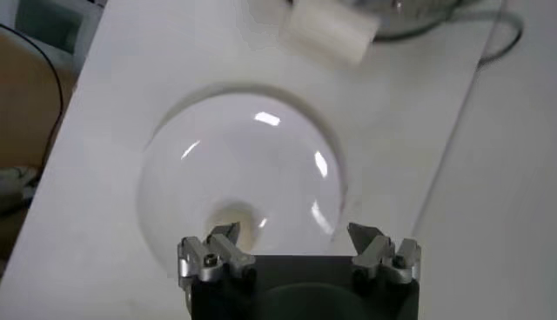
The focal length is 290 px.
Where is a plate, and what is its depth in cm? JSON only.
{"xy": [218, 148], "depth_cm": 44.7}
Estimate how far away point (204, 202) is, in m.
0.452
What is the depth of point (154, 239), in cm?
42.4
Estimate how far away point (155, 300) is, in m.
0.457
